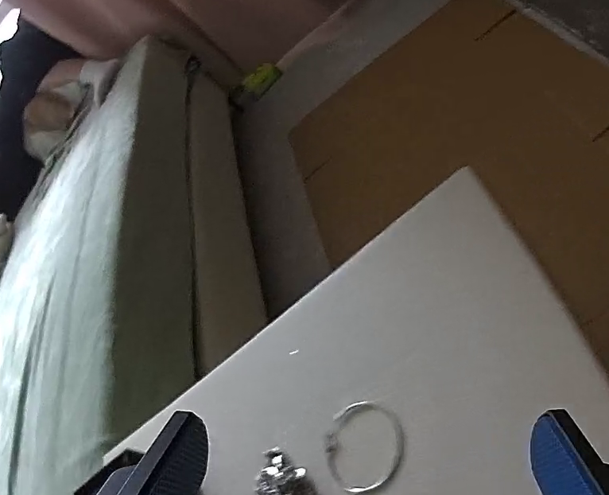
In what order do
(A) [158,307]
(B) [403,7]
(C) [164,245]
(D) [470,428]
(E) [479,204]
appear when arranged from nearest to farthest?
(D) [470,428] < (E) [479,204] < (A) [158,307] < (C) [164,245] < (B) [403,7]

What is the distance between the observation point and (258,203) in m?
1.34

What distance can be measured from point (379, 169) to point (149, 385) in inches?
26.97

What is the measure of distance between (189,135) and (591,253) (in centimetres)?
96.2

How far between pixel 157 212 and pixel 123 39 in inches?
39.70

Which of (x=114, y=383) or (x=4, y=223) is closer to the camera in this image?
(x=114, y=383)

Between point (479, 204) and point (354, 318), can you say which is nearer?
point (479, 204)

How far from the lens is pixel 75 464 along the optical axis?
50.0cm

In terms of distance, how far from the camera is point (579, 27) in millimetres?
790

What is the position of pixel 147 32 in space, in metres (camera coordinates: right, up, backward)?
(-0.552, 0.738, -1.534)

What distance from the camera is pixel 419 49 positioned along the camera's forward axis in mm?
1178

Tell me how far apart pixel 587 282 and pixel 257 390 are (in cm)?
52.4

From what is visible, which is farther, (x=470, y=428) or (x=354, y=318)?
(x=354, y=318)

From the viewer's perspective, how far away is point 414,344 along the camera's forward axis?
261 millimetres

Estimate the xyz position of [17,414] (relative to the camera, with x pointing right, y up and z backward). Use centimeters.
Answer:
(-53.1, -28.3, -75.3)

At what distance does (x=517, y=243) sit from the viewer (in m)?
0.24

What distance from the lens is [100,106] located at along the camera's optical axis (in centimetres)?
143.0

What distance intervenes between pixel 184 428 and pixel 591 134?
832 mm

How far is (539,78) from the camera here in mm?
858

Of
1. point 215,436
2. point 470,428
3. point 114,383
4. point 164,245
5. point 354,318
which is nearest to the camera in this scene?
point 470,428

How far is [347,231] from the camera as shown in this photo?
1043 mm

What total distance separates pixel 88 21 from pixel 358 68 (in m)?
0.95

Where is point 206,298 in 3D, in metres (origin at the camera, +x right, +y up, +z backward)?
(-0.164, -0.083, -0.814)
